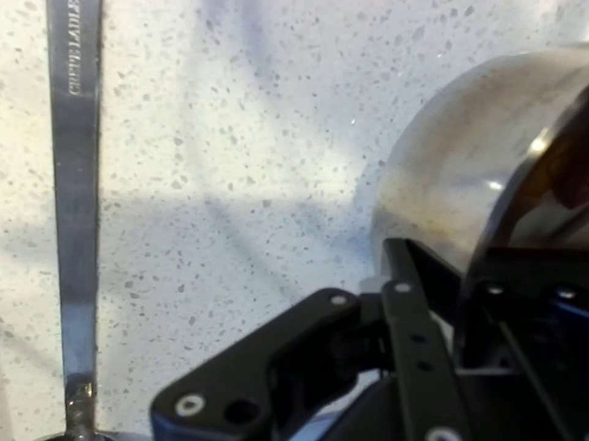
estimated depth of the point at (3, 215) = 8 in
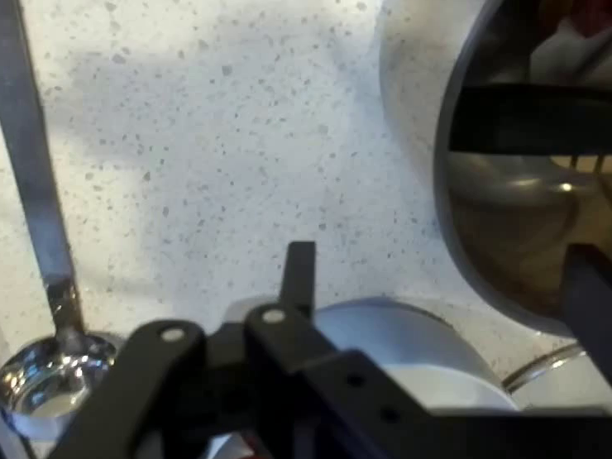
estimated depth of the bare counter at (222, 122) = 11 in
